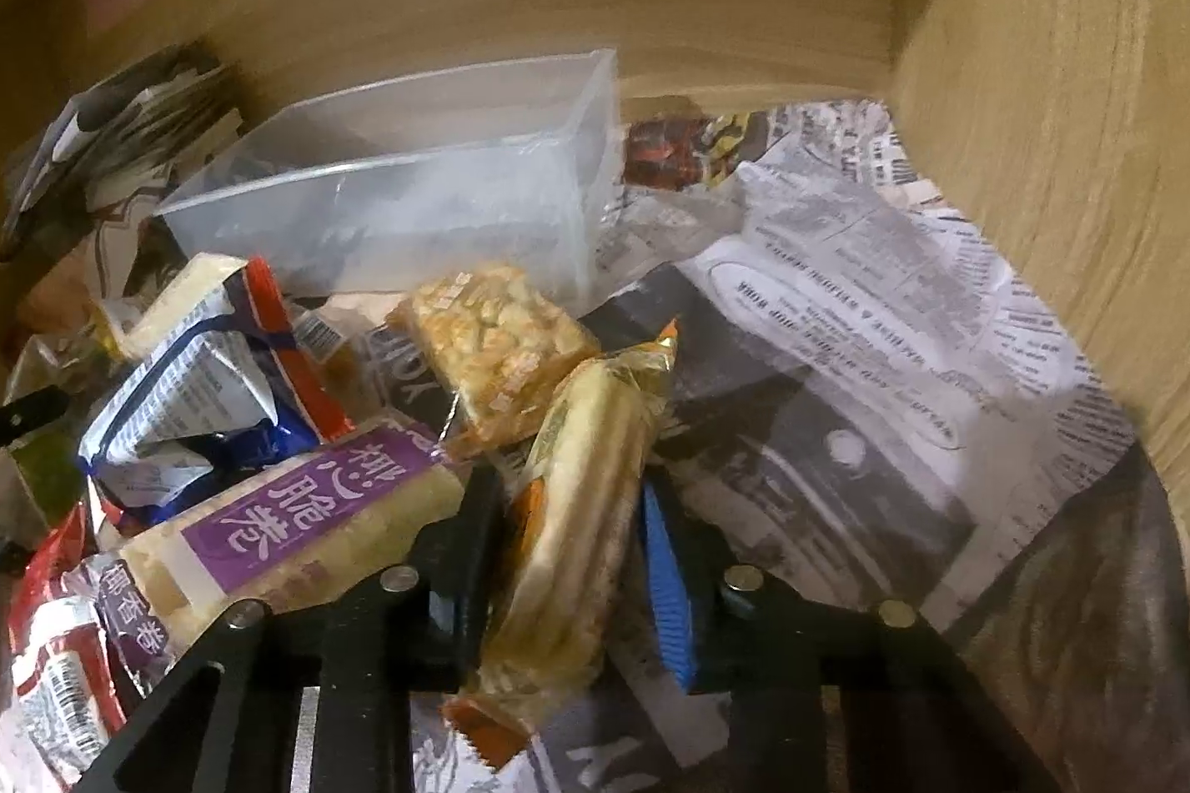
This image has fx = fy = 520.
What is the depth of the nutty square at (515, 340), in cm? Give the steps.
True size ≈ 4.7 cm
Endpoints: (440, 380), (567, 313)
Size in pixels = √((567 - 440)² + (380 - 313)²) = 144 px
Distance from the camera = focal length · true size / size in pixels = 520 · 4.7 / 144 = 17.0 cm
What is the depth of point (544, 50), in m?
0.314
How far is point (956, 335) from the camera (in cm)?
17.6
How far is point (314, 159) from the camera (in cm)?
36.3
